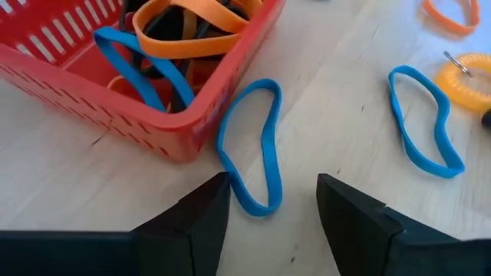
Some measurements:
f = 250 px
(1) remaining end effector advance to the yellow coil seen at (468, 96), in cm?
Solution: 4.9
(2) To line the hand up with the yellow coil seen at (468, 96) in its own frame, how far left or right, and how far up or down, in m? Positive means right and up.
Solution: 0.120, 0.030
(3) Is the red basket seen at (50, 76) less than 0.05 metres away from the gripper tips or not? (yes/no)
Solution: no
